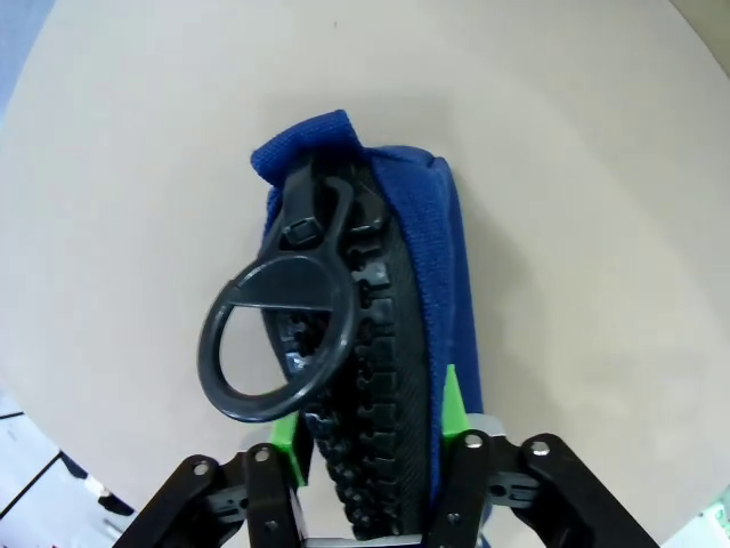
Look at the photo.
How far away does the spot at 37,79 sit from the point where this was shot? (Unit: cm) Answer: roughly 16.2 centimetres
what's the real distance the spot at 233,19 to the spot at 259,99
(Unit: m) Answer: roughly 0.042 metres
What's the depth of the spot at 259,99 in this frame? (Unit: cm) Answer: roughly 16.3 centimetres
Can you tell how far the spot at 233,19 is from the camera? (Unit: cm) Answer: roughly 15.3 centimetres
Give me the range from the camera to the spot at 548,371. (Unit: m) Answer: roughly 0.192 metres
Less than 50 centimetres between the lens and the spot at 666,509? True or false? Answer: true
